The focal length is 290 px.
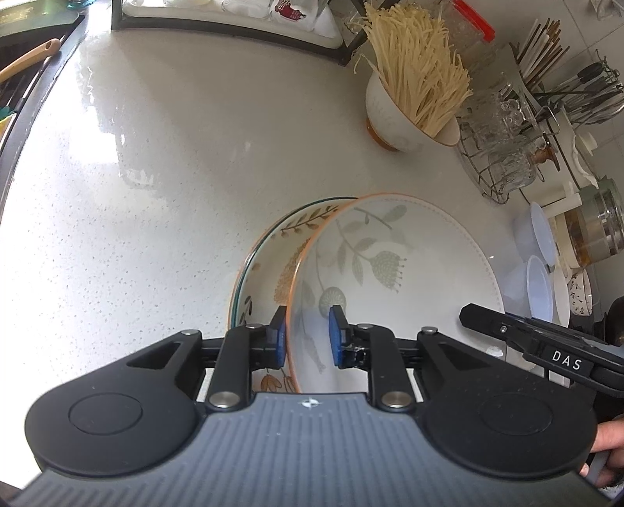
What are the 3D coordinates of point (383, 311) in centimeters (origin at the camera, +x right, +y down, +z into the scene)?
(5.3, 5.0, 20.9)

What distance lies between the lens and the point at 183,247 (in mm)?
177

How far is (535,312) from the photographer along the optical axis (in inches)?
13.68

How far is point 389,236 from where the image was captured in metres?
0.203

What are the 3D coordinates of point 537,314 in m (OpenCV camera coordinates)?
(0.351, 0.108, 0.344)

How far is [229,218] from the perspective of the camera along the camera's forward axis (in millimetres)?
198

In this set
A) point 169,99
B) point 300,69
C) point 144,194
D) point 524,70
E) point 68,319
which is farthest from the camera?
point 524,70

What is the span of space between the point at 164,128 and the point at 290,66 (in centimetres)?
16.3

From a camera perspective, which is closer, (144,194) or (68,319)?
(68,319)

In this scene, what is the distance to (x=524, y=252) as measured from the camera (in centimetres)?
39.7

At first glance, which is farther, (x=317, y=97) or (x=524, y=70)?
(x=524, y=70)

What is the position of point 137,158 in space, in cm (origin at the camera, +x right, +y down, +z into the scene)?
(-12.5, -6.3, 17.7)

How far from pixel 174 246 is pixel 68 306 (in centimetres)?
8.3

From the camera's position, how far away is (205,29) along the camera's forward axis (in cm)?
23.5

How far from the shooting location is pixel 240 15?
242 millimetres

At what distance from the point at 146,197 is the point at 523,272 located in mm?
428

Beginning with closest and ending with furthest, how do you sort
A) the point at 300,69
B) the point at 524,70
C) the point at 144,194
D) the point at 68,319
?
the point at 68,319, the point at 144,194, the point at 300,69, the point at 524,70

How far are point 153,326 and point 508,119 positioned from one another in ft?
1.498

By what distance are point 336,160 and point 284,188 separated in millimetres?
65

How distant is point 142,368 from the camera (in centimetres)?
6.4

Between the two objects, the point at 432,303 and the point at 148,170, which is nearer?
the point at 148,170

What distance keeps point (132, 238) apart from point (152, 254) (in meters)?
0.017

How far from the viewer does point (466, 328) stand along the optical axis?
0.675 ft
